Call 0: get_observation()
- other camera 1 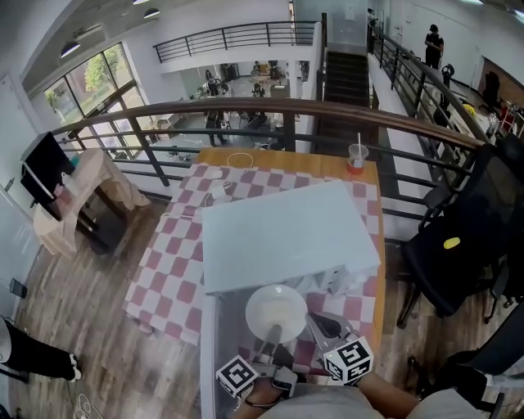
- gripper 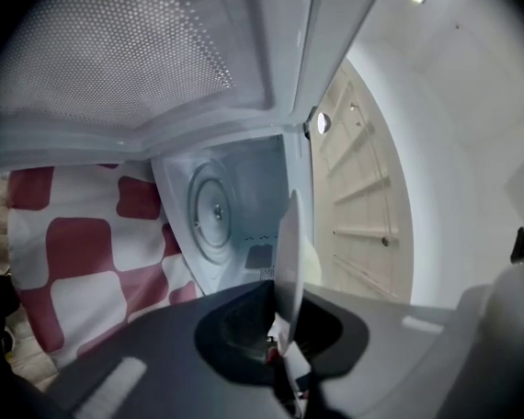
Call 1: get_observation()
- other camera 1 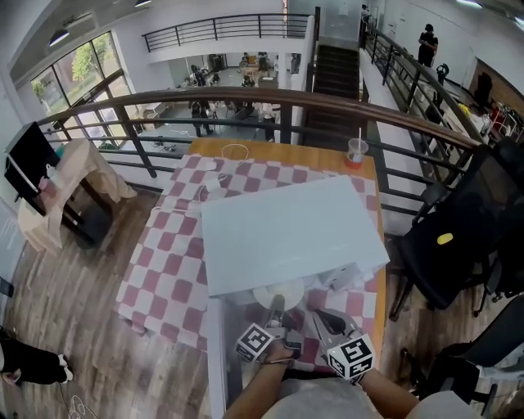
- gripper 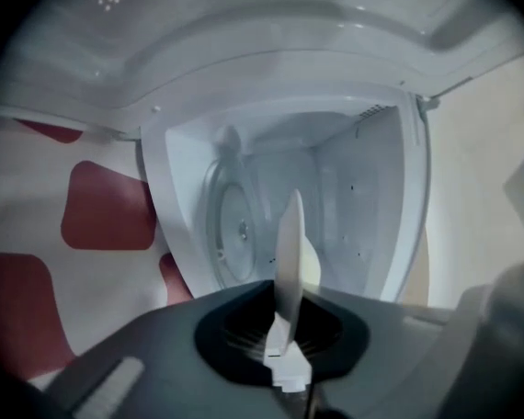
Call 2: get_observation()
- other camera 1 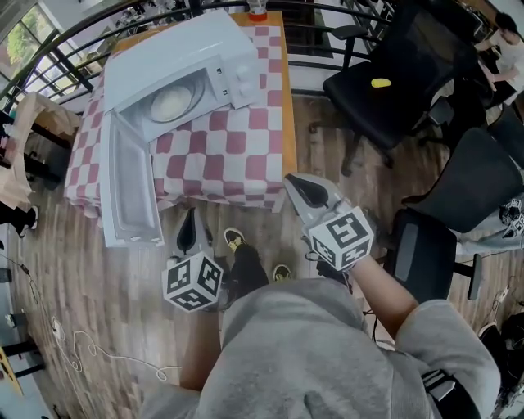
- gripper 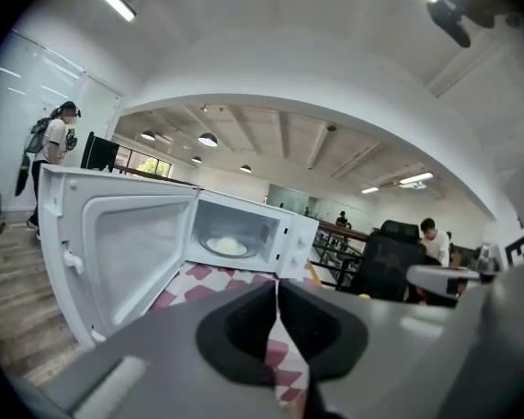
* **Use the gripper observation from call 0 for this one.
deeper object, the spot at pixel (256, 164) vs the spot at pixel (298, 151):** the spot at pixel (256, 164)
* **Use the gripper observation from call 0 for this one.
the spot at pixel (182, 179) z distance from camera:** 23.1 cm
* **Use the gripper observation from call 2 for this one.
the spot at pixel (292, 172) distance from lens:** 510.8 cm
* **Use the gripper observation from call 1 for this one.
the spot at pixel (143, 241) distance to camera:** 10.3 cm
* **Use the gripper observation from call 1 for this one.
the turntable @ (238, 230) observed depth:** 22.5 cm
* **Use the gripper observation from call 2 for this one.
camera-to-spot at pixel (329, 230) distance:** 101.1 cm
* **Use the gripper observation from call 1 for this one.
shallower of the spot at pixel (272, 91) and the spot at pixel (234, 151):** the spot at pixel (272, 91)
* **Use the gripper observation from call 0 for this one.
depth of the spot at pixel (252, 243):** 45.7 cm
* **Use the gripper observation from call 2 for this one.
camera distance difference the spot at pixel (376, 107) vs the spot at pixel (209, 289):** 75.6 cm
